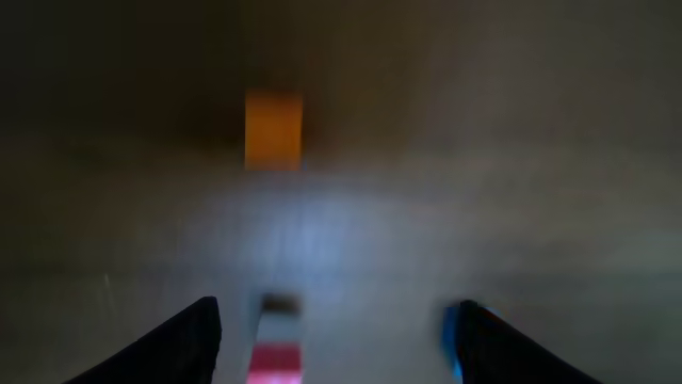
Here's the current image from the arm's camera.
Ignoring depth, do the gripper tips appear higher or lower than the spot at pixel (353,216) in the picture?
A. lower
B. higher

A

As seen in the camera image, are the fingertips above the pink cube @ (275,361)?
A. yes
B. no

A

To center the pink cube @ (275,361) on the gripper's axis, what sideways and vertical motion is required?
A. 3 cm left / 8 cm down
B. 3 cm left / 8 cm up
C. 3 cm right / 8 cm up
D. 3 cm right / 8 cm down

A

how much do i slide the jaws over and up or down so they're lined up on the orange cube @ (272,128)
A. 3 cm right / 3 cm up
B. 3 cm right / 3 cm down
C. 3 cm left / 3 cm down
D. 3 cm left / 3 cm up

D

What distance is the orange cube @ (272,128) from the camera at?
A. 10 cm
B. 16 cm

B

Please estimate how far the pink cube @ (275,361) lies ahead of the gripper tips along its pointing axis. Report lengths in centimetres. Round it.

5 cm

